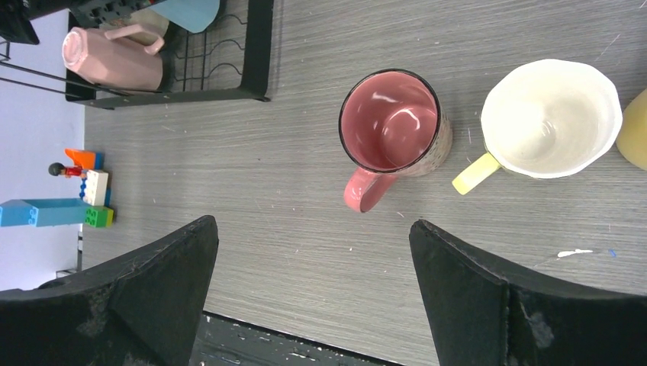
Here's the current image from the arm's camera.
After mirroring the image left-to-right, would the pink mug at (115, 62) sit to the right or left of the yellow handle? Right
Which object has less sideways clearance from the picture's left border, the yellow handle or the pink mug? The pink mug
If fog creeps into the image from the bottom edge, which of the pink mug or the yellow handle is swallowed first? The yellow handle
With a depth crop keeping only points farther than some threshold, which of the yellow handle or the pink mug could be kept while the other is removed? The pink mug
